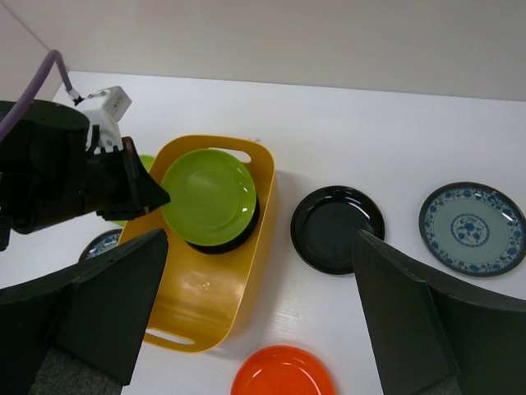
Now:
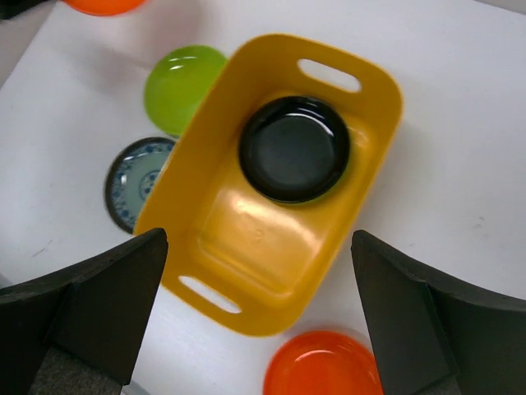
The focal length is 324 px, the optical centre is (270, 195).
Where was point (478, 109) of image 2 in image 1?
[342, 154]
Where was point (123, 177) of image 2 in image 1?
hidden
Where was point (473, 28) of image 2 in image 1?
[325, 104]
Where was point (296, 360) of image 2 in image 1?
[253, 376]
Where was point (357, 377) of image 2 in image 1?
[304, 378]
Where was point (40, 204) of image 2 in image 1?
hidden
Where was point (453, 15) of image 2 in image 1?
[310, 99]
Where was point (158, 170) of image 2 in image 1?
hidden
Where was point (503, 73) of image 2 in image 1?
[351, 128]
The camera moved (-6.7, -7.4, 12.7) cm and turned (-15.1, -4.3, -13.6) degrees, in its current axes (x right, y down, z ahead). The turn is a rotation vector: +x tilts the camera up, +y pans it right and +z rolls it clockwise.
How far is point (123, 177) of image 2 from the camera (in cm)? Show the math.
In image 1: hidden, so can't triangulate
Estimated depth ≈ 49.5 cm
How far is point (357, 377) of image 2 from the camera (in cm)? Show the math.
In image 1: (304, 378)
Lens distortion: small
Without the rotation = (304, 378) rotated by (15.1, 4.3, 13.6) degrees = (294, 284)
Parallax in y = 284 - 377 = -93 px
Pixels from centre = 284 - 195 = 89 px
Depth = (focal length × move down - pixels from centre × move ahead) / parallax = (324 × (-7.4) - 89 × 12.7) / (-93) = (-2397.6 - 1130.3) / (-93) = -3527.9 / (-93) = 37.9 cm
